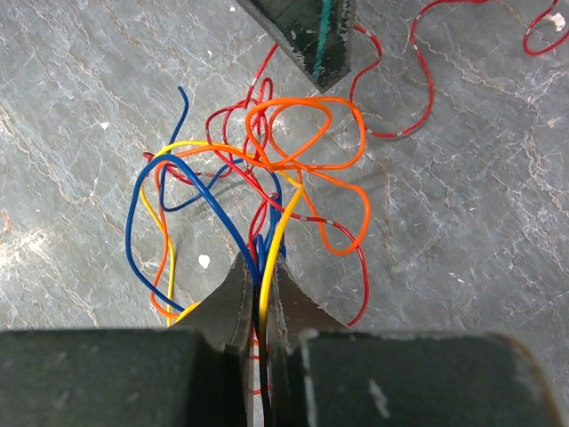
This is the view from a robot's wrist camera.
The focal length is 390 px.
What distance is the spot at (x=444, y=22) from the camera at?
1) 189 millimetres
2) 279 millimetres
1
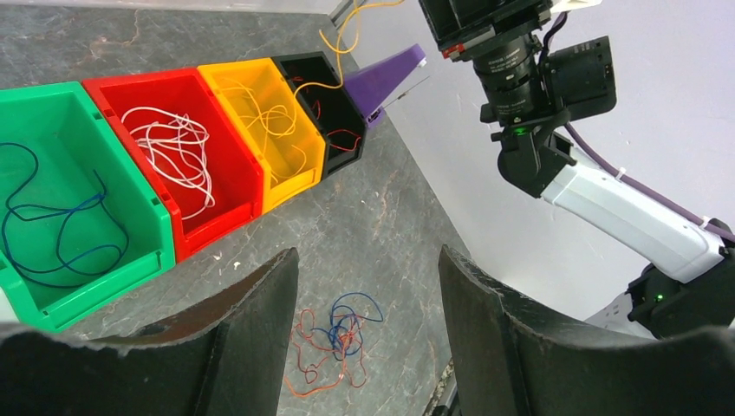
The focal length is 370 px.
What distance is the spot at (x=608, y=307) from the camera at?
1) 823 millimetres
2) 492 millimetres
2
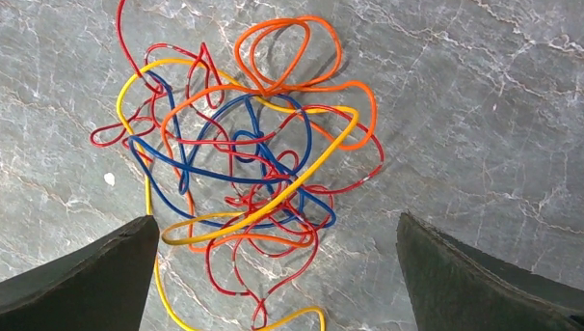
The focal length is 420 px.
What distance is the spot at (x=42, y=128) from the camera at?
1) 513 millimetres
2) 1111 millimetres
3) 237 millimetres
4) 110 millimetres
3
